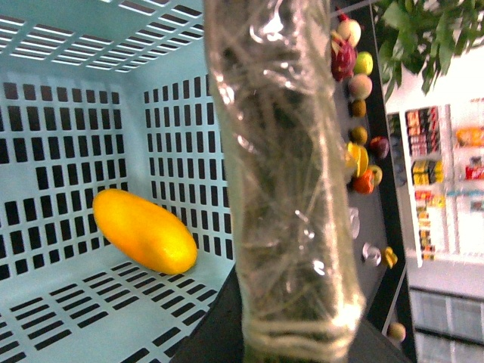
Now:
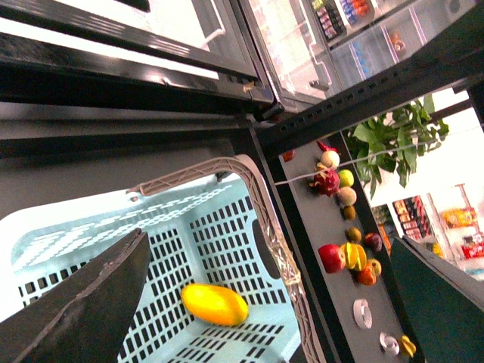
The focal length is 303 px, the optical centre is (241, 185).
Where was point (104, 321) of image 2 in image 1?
on the gripper
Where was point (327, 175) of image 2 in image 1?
[341, 48]
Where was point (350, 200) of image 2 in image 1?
[363, 91]
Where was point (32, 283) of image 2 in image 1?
out of view
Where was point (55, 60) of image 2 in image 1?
out of view
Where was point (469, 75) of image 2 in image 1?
out of view
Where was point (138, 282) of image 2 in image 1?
on the gripper
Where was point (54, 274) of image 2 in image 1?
out of view
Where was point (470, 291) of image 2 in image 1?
on the gripper
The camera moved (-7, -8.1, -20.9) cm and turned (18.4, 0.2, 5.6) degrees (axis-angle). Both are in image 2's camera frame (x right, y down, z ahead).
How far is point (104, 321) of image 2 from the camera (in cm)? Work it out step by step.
In image 1: it moves with the camera, so can't triangulate
Estimated depth ≈ 7.4 cm
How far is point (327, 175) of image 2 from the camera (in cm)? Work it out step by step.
In image 1: (341, 48)
Lens distortion: small
Corrected for the turn = (341, 48) rotated by (-18.4, -0.2, -5.6) degrees = (323, 146)
Disparity in y = 146 - 175 = -29 px
Pixels from centre = 146 - 185 = -39 px
Depth = (focal length × move down - pixels from centre × move ahead) / disparity = (303 × (-8.1) - (-39) × (-20.9)) / (-29) = (-2454.3 - 815.1) / (-29) = -3269.4 / (-29) = 112.7 cm
